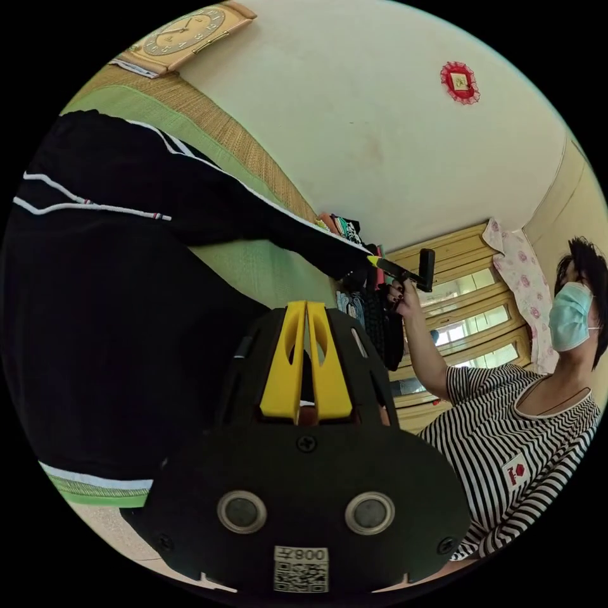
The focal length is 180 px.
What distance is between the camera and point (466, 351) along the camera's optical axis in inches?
54.60

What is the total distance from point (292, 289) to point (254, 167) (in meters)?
0.56

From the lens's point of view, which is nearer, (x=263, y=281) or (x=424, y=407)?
(x=263, y=281)

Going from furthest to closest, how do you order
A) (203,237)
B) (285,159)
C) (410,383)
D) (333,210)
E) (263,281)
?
(410,383), (333,210), (285,159), (263,281), (203,237)

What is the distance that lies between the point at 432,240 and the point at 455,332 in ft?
3.44

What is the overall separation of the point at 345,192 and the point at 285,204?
537 mm

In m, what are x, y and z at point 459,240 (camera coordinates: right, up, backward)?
(1.701, 0.765, -1.493)

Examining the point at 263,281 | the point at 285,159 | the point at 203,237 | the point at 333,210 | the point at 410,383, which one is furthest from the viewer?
the point at 410,383

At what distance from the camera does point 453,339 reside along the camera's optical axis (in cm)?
149.2

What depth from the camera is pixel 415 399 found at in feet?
5.04

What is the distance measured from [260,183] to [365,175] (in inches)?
28.43

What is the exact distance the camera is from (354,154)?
0.77 metres

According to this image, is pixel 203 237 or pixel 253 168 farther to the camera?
pixel 253 168

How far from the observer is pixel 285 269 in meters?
0.62

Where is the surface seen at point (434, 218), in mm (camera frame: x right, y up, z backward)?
(1231, 883, -1362)

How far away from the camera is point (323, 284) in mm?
935

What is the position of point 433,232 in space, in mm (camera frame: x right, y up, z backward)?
(1372, 843, -1573)

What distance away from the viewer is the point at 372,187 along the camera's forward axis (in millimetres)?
1021

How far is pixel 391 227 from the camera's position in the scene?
1.46m

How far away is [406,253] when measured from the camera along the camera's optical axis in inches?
70.85

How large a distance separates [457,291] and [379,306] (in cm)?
133.6

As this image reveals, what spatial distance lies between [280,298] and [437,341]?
181.4cm

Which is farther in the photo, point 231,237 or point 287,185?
point 287,185
